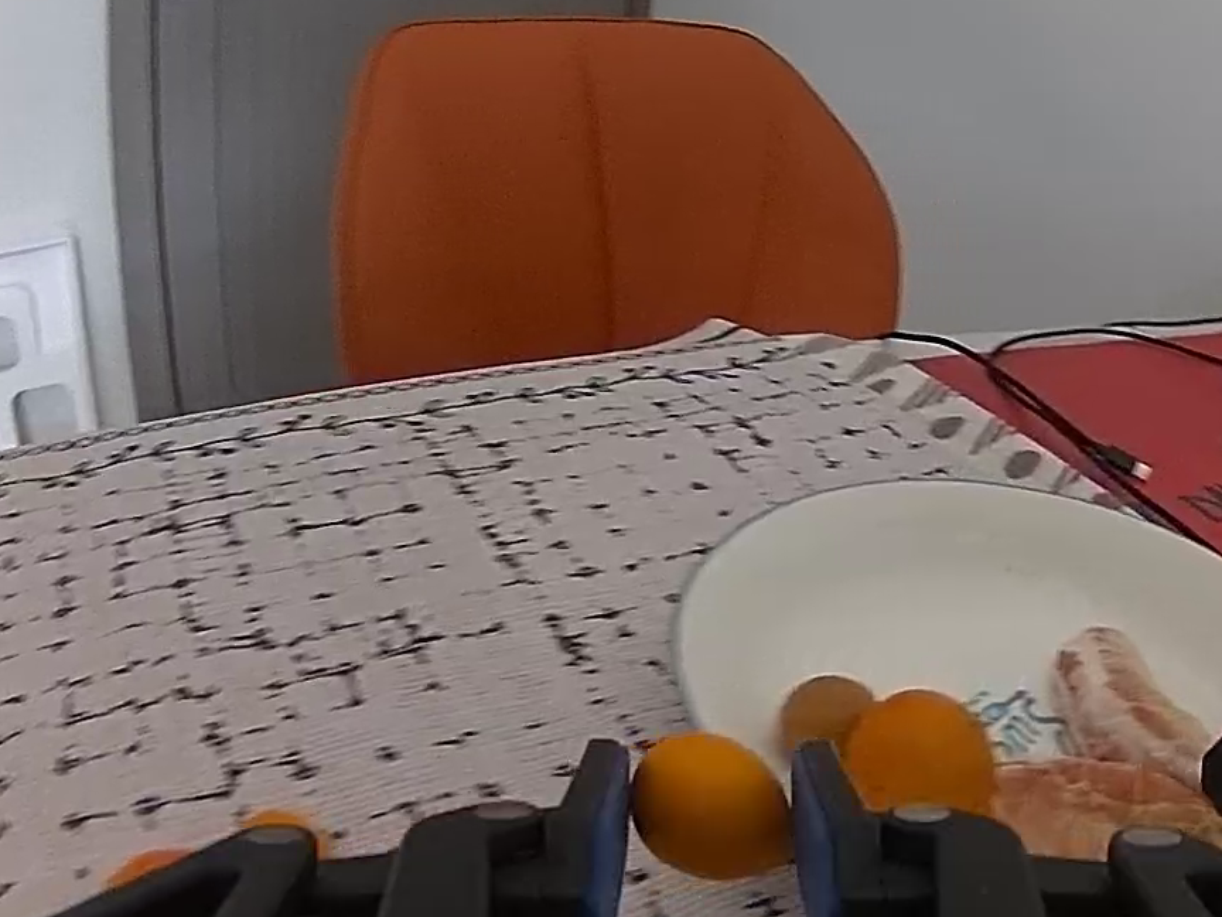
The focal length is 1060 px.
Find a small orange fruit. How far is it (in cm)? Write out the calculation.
Position in the image: (707, 800)
Edge pixels: (711, 735), (711, 878)
Span in the image = 878 - 735 = 143 px
True span ~ 2.0 cm
Distance = focal length * true span / span in the image = 1060 * 2.0 / 143 = 14.8 cm
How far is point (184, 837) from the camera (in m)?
0.230
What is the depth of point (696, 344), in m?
0.561
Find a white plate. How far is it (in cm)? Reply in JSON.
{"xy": [927, 583], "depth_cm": 34.1}
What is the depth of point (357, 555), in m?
0.348
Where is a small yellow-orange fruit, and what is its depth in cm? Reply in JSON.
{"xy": [825, 705], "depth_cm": 26.8}
